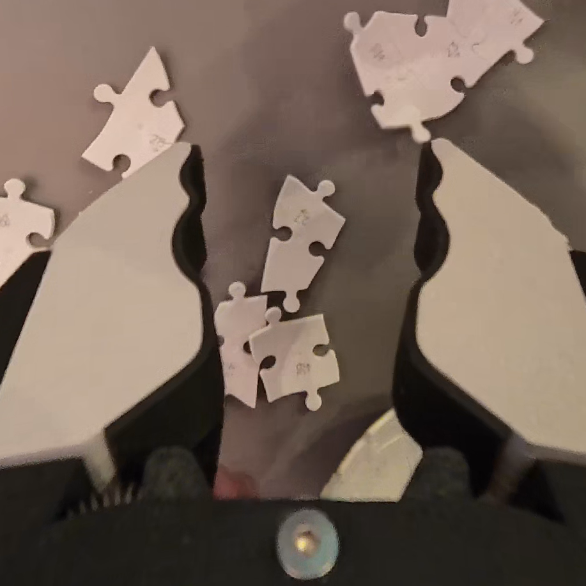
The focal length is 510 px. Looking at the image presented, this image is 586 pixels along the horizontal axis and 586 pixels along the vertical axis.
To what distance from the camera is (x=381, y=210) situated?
0.178 m

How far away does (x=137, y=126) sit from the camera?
15.7 cm

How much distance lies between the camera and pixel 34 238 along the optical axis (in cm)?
16.9

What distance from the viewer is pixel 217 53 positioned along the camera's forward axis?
0.505ft

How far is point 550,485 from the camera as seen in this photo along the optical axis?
0.062m

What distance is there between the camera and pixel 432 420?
0.075 metres

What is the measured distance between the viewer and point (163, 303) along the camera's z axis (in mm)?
82

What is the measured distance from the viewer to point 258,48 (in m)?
0.155
